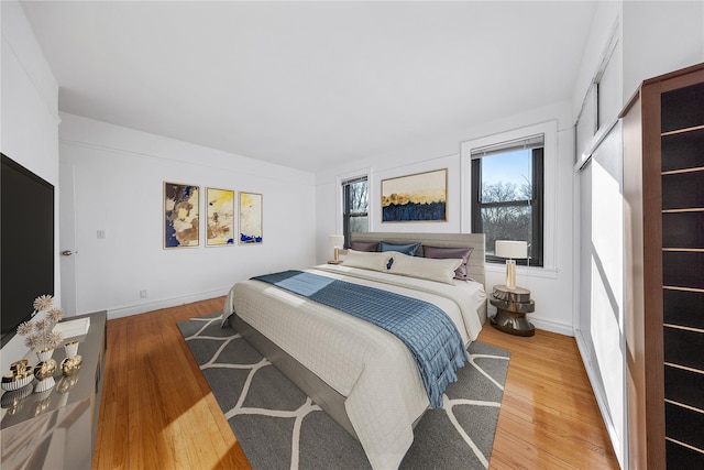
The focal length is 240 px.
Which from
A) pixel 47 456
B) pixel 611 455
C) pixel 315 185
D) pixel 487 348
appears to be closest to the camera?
pixel 47 456

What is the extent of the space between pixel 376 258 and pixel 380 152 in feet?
6.57

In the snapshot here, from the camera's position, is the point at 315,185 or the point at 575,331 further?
the point at 315,185

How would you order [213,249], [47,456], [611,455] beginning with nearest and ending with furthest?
[47,456]
[611,455]
[213,249]

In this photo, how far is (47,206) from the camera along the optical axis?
5.59 ft

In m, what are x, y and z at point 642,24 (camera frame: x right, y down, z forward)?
(1.44, -1.04, 1.17)

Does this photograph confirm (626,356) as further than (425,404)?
No

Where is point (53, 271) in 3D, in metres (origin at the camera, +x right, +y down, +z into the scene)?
(-2.30, 0.28, 1.83)

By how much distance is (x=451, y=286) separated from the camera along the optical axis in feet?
8.12

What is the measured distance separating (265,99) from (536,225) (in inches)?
134

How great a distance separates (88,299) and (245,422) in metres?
3.04

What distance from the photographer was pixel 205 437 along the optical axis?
55.4 inches

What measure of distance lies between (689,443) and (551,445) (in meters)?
0.66

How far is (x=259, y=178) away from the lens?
15.1 ft

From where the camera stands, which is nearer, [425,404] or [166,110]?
[425,404]

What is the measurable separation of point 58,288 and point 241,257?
231 cm

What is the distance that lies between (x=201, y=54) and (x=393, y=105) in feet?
6.04

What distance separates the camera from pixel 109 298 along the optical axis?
3113mm

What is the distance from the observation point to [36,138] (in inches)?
69.6

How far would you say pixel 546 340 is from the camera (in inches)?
99.0

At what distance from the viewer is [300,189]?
5348 mm

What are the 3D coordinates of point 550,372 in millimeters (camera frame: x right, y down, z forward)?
(1652, 1144, 1974)

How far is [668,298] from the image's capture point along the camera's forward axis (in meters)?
0.91
